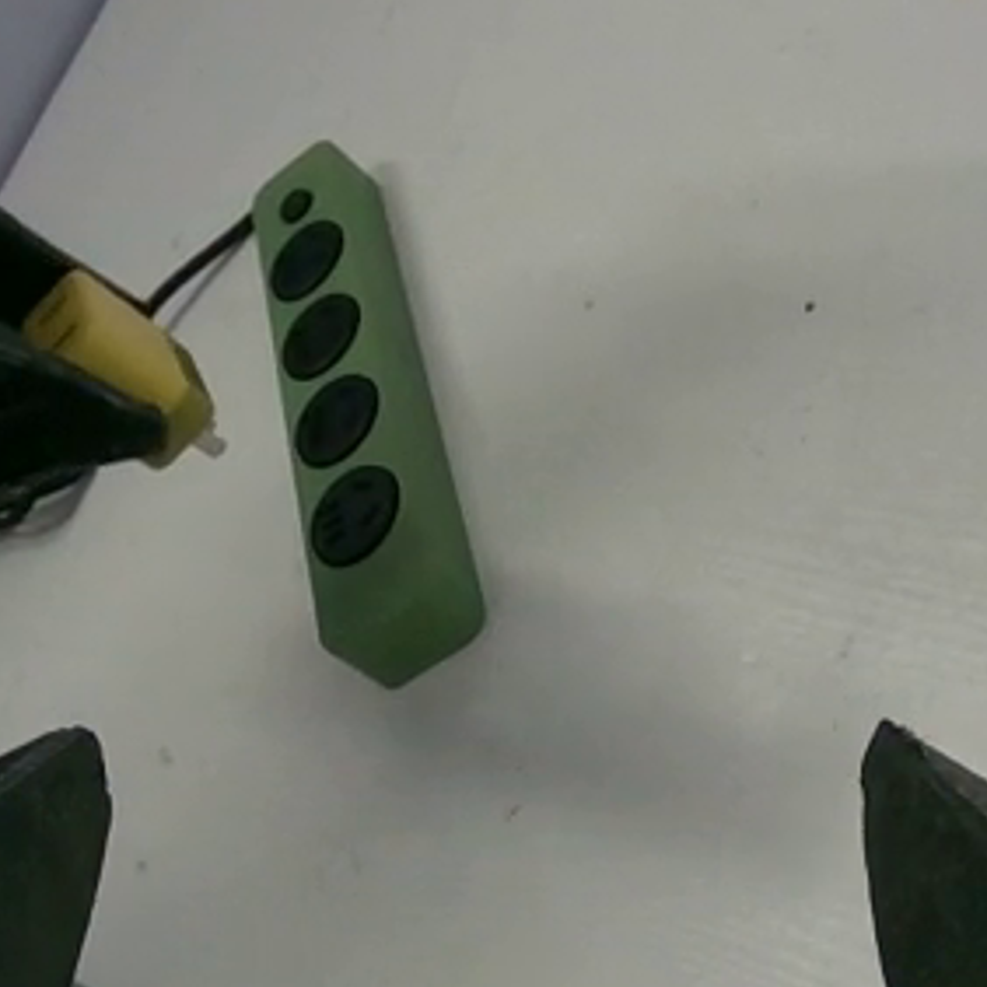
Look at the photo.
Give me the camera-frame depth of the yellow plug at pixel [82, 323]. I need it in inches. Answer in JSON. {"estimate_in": 14.7}
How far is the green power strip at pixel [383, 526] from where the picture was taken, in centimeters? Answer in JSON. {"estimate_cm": 43.9}
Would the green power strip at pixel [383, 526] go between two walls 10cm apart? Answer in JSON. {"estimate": true}
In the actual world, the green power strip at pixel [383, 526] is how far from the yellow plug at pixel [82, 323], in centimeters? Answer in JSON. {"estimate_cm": 11.3}
